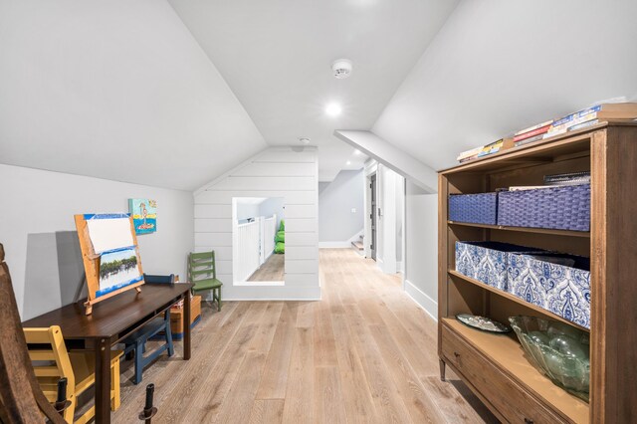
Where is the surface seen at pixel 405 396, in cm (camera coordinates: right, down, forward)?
(62, 132, 192)

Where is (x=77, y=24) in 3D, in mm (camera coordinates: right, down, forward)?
(-989, -769, 1098)

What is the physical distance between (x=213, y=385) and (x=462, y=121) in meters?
2.74

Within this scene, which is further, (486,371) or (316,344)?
(316,344)

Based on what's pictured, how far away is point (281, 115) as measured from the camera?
2.83m

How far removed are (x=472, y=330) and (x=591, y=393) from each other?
85 cm

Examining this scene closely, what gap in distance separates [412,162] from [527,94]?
5.92ft

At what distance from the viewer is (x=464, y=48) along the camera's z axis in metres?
1.49

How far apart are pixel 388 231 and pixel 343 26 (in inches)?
174

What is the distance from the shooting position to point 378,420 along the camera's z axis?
1.71 meters

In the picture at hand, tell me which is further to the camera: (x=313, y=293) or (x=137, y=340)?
(x=313, y=293)

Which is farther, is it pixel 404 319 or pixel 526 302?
pixel 404 319

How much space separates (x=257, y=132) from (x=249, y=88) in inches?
43.6

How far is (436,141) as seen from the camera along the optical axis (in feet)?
8.23

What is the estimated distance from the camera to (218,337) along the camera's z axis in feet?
9.17

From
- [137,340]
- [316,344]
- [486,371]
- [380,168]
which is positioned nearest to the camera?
[486,371]

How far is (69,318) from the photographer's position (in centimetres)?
164

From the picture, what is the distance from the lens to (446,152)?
255cm

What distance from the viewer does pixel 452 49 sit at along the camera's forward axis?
5.10 feet

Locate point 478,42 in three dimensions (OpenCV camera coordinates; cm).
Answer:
(84, -89, 140)

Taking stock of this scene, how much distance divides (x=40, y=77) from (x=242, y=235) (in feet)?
11.2

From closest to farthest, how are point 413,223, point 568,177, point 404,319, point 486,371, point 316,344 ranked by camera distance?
point 568,177
point 486,371
point 316,344
point 404,319
point 413,223

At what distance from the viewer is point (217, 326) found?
3055 millimetres
